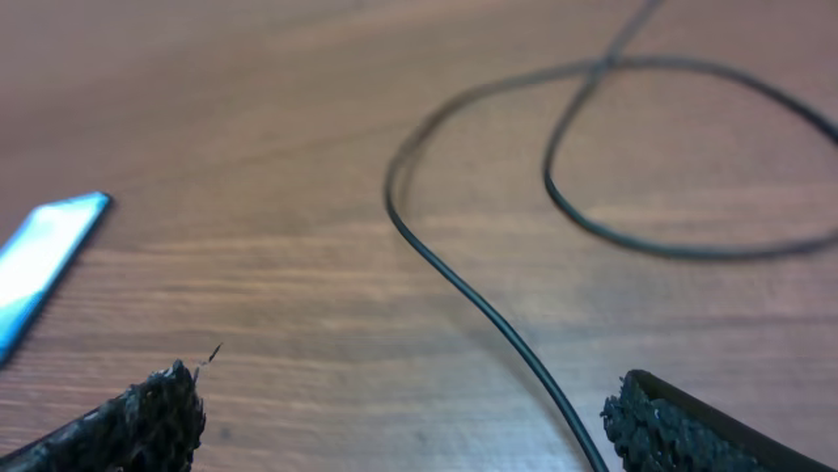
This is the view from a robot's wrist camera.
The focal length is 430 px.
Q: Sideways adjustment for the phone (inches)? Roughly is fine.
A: Left: 12 inches.
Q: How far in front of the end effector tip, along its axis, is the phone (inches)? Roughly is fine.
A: 9 inches.
